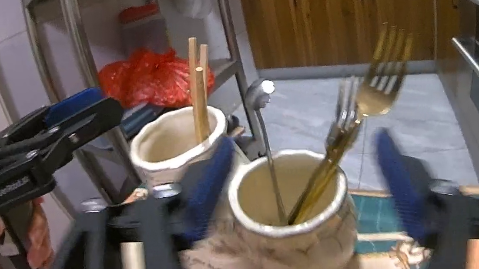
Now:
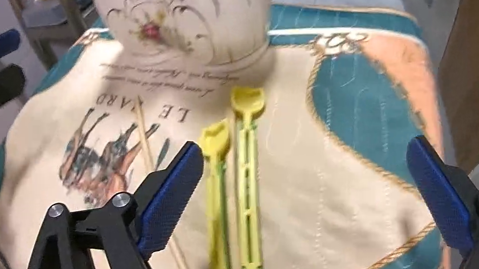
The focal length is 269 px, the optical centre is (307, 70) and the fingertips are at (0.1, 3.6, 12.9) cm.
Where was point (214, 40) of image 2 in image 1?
out of view
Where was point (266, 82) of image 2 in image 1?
out of view
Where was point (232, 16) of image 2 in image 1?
[324, 263]
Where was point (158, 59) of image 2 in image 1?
[230, 259]
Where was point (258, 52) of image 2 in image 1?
[342, 266]
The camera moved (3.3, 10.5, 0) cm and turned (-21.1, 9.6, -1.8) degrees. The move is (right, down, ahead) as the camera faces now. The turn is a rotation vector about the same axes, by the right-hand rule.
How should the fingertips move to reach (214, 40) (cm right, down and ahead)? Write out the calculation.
Match in image 1: out of view, so can't triangulate
Depth ≈ 18.4 cm
Right of the camera ≈ -6.6 cm
Down from the camera ≈ -2.1 cm
From the fingertips = (right, down, depth) - fingertips = (-6.6, -2.1, 18.4) - (0.1, 3.6, 12.9) = (-6.7, -5.7, 5.5) cm
Between the fingers? no
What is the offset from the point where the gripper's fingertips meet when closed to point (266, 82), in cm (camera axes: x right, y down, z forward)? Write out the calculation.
Match in image 1: out of view, so can't triangulate
Depth ≈ 21.0 cm
Right of the camera = (x - centre x) · depth / focal length = (266 - 307) · 21.0 / 269 = -3.2 cm
Down from the camera = (y - centre y) · depth / focal length = (82 - 70) · 21.0 / 269 = 0.9 cm
From the fingertips = (right, down, depth) - fingertips = (-3.2, 0.9, 21.0) - (0.1, 3.6, 12.9) = (-3.3, -2.7, 8.1) cm
Between the fingers? no
